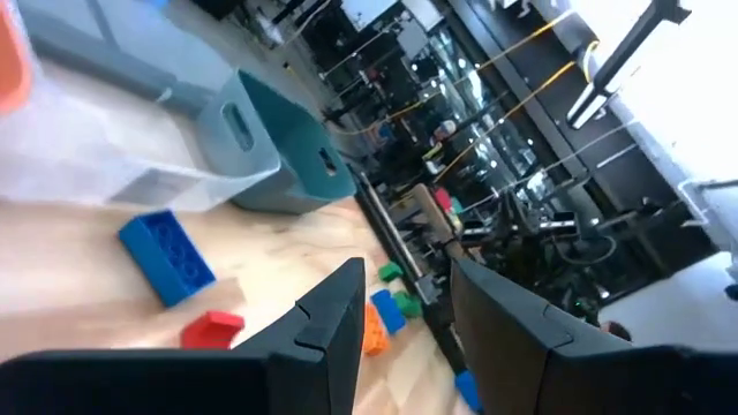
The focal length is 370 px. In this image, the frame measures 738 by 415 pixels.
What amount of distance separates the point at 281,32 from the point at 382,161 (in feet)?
5.709

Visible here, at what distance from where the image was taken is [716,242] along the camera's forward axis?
3348 millimetres

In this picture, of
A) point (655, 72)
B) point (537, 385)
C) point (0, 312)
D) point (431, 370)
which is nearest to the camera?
point (537, 385)

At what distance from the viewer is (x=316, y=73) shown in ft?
13.185

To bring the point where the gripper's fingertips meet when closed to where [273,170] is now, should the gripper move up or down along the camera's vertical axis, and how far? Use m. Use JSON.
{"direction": "up", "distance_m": 0.057}

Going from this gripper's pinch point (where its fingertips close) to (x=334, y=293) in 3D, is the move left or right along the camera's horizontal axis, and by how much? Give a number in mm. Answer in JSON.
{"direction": "left", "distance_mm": 18}

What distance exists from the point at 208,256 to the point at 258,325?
0.075 meters

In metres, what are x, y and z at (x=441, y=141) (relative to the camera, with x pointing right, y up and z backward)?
(0.676, 0.698, -3.686)

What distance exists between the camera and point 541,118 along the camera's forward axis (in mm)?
3599

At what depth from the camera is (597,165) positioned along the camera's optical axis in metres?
3.565

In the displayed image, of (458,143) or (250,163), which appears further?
(458,143)

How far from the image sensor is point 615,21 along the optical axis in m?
2.537

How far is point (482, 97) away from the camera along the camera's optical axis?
3654mm

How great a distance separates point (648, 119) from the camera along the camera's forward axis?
3.217m

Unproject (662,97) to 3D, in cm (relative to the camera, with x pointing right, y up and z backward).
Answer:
(226.1, 89.4, -288.0)

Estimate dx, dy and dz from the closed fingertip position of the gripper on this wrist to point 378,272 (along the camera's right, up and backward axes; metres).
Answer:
(0.001, -0.091, -0.571)

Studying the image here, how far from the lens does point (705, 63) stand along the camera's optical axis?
2.347 m

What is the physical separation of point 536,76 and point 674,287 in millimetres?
2345

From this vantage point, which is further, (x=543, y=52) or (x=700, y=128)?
(x=543, y=52)

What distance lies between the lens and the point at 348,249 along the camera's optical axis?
2.036 ft

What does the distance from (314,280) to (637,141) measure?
399.6 cm

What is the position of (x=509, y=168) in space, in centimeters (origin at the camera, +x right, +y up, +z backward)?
(136.9, 43.2, -373.9)

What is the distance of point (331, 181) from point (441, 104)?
3.390 metres

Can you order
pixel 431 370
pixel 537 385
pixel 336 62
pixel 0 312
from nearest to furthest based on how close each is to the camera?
pixel 537 385
pixel 0 312
pixel 431 370
pixel 336 62

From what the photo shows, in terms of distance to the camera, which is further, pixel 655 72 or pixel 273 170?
pixel 655 72

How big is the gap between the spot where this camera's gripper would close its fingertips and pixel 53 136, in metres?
0.197

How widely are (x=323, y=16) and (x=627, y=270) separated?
156.86 inches
